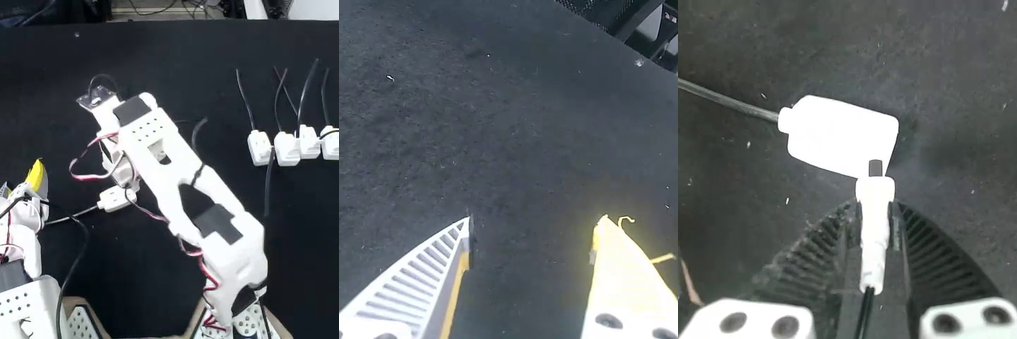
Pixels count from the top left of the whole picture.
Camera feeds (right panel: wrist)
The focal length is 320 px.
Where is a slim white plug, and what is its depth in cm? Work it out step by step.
Location: (874, 225)
Edges: (874, 177), (874, 293)
Apparent span = 293 - 177 = 116 px
Actual span ≈ 4.4 cm
Depth = focal length · actual span / apparent span = 320 · 4.4 / 116 = 12.1 cm
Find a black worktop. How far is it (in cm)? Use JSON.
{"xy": [1009, 85], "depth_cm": 15.1}
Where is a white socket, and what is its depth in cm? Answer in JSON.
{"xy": [839, 135], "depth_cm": 14.8}
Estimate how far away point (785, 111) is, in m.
0.154
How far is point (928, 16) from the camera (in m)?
0.139
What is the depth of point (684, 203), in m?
0.191
